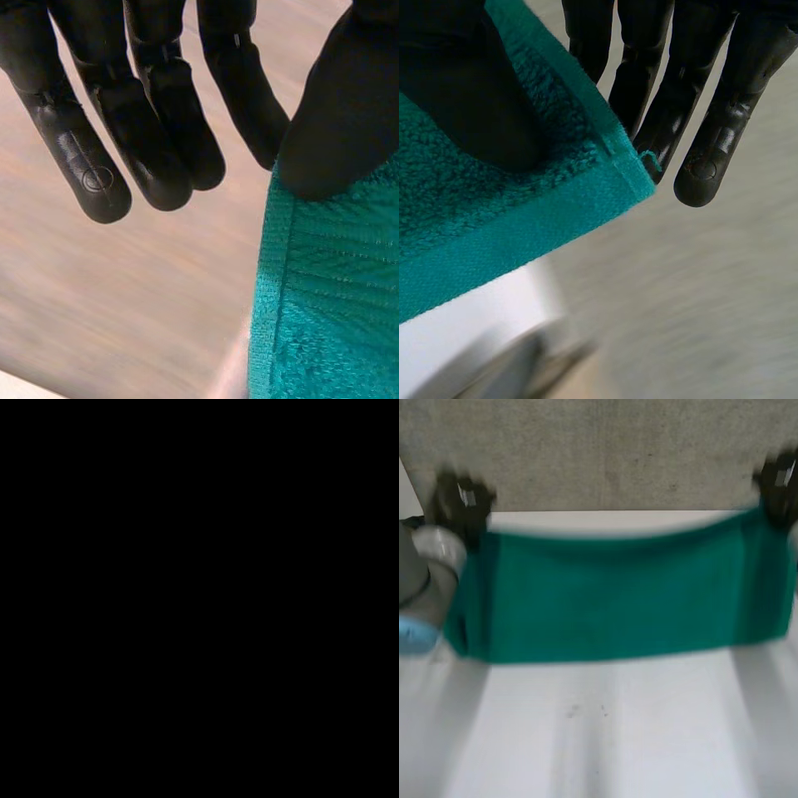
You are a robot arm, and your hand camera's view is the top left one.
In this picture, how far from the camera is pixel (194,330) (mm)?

632

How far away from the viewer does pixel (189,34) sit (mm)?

586

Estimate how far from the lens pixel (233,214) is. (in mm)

626

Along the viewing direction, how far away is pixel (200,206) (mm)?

614

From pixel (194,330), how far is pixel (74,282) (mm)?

203

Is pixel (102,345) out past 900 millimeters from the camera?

No.

